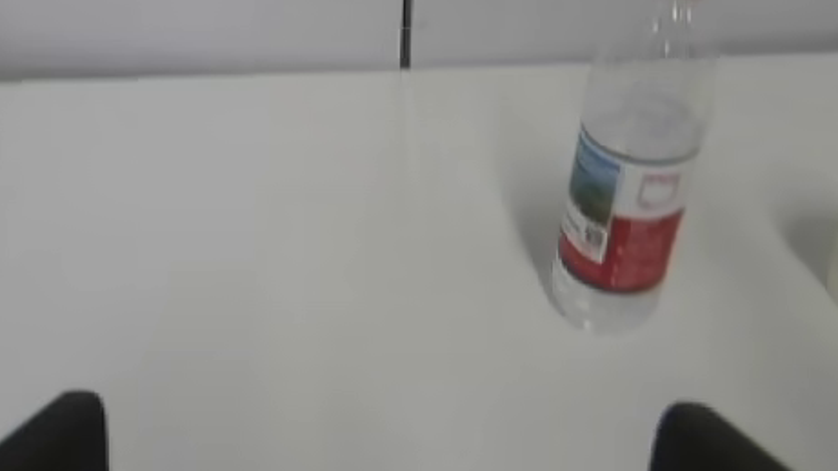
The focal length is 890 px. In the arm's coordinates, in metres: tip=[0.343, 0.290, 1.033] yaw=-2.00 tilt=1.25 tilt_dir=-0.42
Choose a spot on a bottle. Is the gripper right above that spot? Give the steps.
Bottle: at (629, 153)
Where the gripper would land: below the image
Error right in the image ≈ 0.118 m
Error up in the image ≈ 0.286 m
Image right, in the arm's axes = (cos(yaw), sin(yaw)) = (cos(-2.00), sin(-2.00)) = (-0.416, -0.909)
Image up, in the arm's axes = (-sin(yaw), cos(yaw)) = (0.909, -0.416)
Move = error right × image right + error up × image up = 0.118 × (-0.416, -0.909) + 0.286 × (0.909, -0.416) = (0.211, -0.226) m
New position = tip + move = (0.343, 0.290) + (0.211, -0.226) = (0.554, 0.064) m
Distance to move = √(0.211² + (-0.226)²) = 0.309 m
Lined up (within 0.02 m)? 0.309 ≥ 0.02, so no
